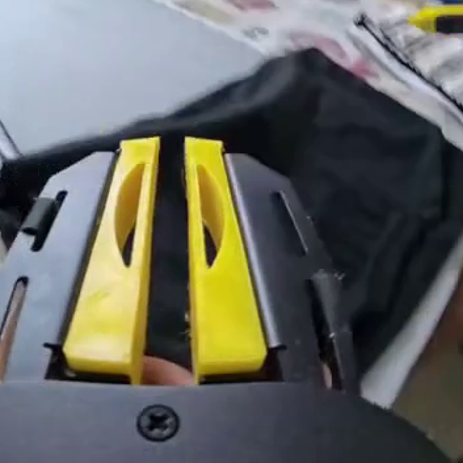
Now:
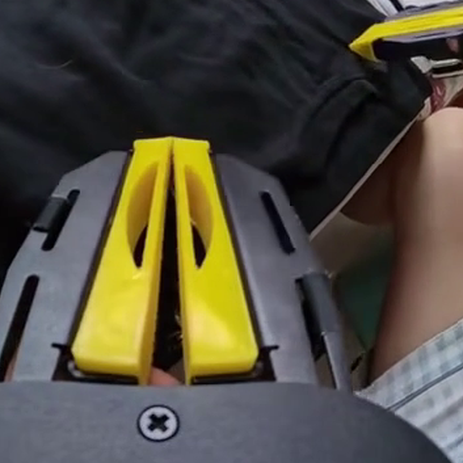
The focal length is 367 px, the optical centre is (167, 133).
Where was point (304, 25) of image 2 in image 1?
[368, 179]
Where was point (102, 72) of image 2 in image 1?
hidden
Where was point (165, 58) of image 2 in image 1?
hidden
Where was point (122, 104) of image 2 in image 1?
hidden
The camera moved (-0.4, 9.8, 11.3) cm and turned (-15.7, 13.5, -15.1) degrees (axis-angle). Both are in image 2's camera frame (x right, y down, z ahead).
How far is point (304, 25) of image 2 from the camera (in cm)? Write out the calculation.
Same point in image 1: (368, 179)
Lens distortion: too large to triangulate
Depth ≈ 36.1 cm
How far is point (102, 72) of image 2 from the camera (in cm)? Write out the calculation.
Same point in image 1: hidden, so can't triangulate
Depth ≈ 22.2 cm
